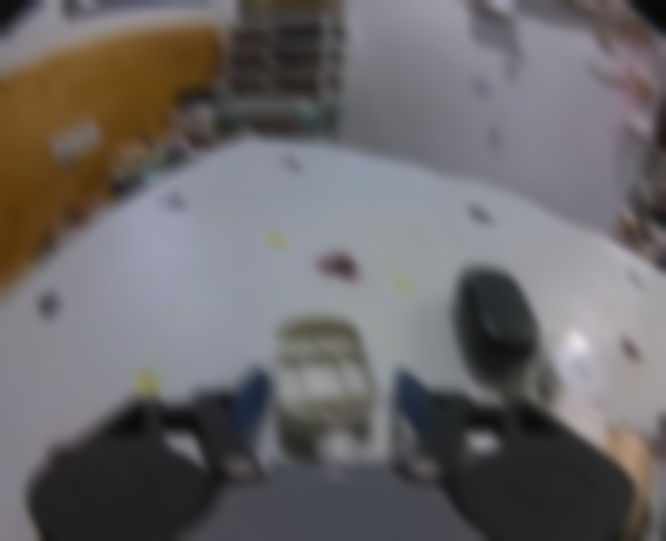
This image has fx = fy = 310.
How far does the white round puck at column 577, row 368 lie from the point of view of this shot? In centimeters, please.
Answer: 14.6 centimeters.
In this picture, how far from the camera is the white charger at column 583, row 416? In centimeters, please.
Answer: 12.0 centimeters.
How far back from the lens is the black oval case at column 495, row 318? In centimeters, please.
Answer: 16.5 centimeters.
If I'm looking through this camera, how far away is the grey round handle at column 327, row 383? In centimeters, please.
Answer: 14.1 centimeters.
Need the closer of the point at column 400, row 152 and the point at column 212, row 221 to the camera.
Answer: The point at column 212, row 221.
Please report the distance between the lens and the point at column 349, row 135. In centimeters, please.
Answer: 101.6 centimeters.
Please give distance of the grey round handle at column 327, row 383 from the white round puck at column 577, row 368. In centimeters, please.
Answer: 15.5 centimeters.
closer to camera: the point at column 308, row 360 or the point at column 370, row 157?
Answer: The point at column 308, row 360.
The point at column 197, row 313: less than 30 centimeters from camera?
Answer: Yes.
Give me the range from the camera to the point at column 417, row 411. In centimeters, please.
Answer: 11.1 centimeters.
